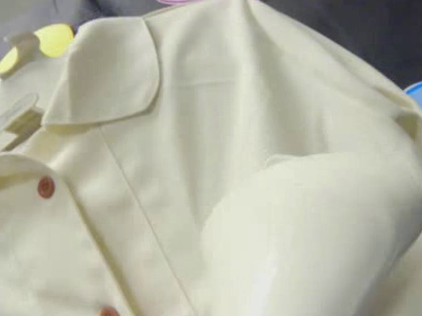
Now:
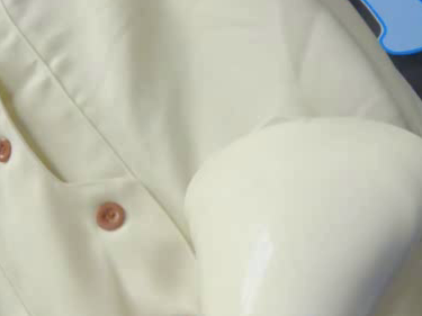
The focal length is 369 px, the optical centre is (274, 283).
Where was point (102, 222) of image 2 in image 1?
out of view
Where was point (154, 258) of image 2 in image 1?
out of view
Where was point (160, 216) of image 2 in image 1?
out of view
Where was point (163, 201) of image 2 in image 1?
out of view
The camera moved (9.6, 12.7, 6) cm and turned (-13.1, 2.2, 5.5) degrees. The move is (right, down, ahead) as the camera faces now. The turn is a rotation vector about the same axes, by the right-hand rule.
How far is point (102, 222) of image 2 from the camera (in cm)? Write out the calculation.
Match in image 1: out of view, so can't triangulate
Depth: about 16.4 cm
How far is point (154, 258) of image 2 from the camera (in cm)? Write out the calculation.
Match in image 1: out of view, so can't triangulate
Depth: about 17.3 cm
